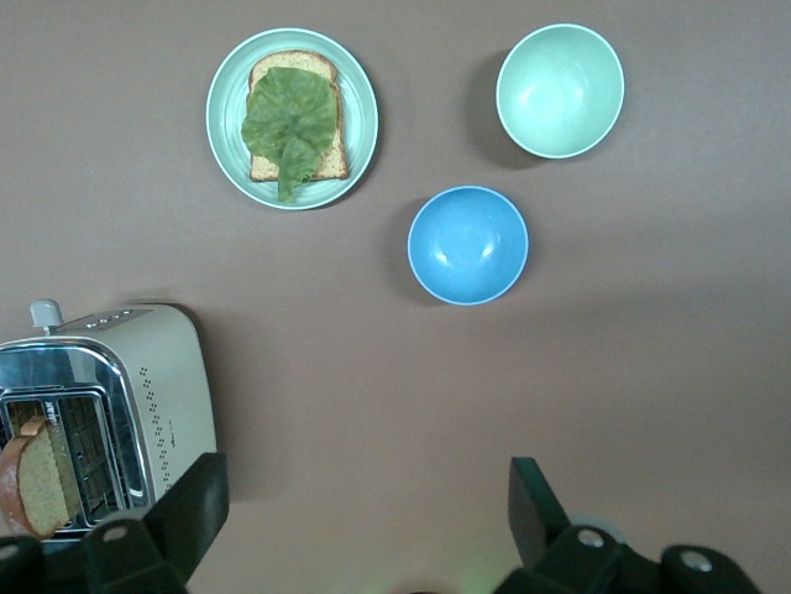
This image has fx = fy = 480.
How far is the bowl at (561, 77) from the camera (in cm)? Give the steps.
Actual span ≈ 13.5 cm
Edge pixels: (496, 90), (623, 90)
Apparent span = 623 - 496 = 127 px
Distance from the camera = focal length * actual span / apparent span = 480 * 13.5 / 127 = 51.0 cm
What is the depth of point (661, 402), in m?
0.625
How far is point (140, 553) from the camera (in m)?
0.100
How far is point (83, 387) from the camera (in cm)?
45.4
